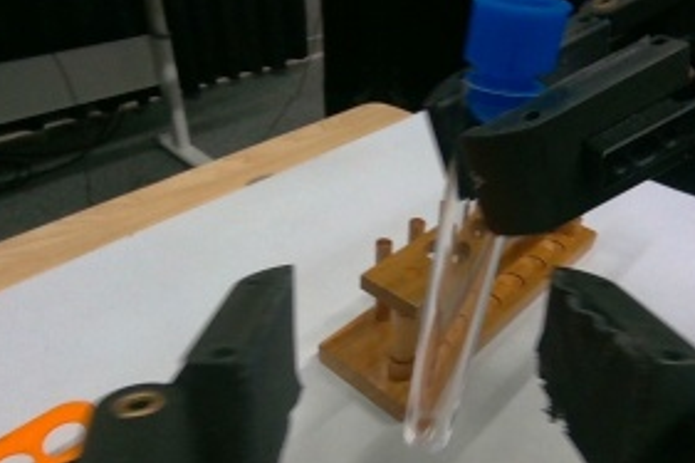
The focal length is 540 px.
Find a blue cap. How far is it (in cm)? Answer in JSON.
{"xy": [518, 21], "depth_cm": 9.3}
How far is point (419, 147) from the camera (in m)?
0.569
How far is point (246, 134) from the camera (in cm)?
203.9
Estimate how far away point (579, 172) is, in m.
0.098
